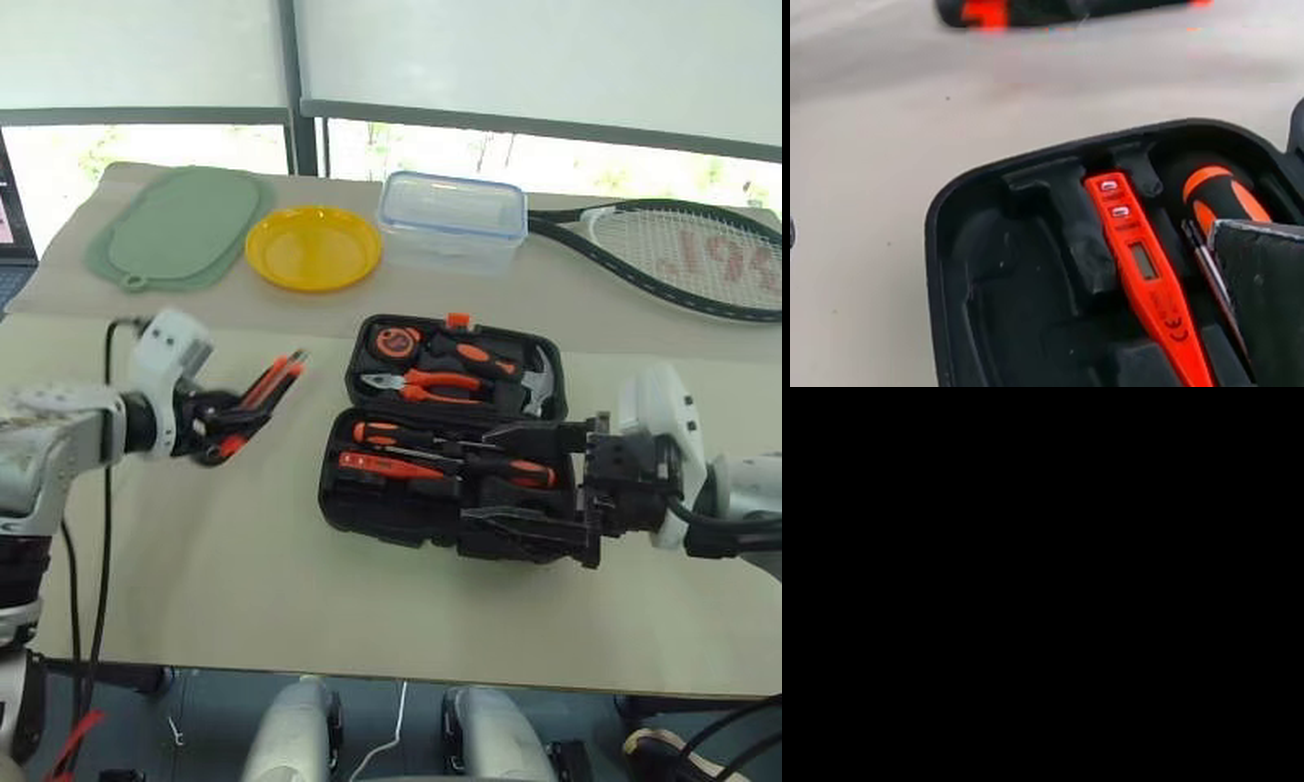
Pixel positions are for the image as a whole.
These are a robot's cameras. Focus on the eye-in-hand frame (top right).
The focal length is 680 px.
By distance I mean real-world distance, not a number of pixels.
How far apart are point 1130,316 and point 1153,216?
0.043 metres

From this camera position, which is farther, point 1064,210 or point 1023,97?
point 1023,97

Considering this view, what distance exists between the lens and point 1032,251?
26.7cm

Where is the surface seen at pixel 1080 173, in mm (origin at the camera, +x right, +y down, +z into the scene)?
(13, -8, 274)

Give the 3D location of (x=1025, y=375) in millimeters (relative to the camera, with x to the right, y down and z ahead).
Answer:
(-7, 62, 233)

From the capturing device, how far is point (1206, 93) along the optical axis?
0.346m

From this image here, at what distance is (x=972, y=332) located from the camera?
225 mm

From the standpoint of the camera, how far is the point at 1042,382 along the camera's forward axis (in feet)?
0.759

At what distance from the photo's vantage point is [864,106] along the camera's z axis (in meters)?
0.345

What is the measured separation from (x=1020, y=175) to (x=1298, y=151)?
10.6 cm

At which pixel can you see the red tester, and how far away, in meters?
(1149,290), 0.237 meters

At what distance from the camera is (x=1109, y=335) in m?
0.243

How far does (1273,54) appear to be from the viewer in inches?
14.47

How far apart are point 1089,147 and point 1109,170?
0.013 meters

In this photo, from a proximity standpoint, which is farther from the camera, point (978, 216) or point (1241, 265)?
point (978, 216)

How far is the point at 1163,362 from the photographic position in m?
0.219

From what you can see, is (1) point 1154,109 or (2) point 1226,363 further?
(1) point 1154,109

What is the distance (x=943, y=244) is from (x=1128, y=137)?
0.087 m
